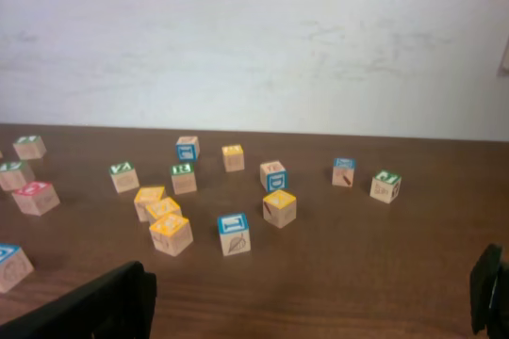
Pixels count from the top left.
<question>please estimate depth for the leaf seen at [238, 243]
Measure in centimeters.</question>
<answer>Estimated at 33.0 cm.</answer>
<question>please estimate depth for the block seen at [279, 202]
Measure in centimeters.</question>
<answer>Estimated at 36.5 cm.</answer>
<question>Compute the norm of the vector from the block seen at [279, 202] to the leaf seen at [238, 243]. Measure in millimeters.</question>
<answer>That's roughly 68 mm.</answer>
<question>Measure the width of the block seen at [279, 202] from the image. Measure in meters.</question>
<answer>It's about 0.039 m across.</answer>
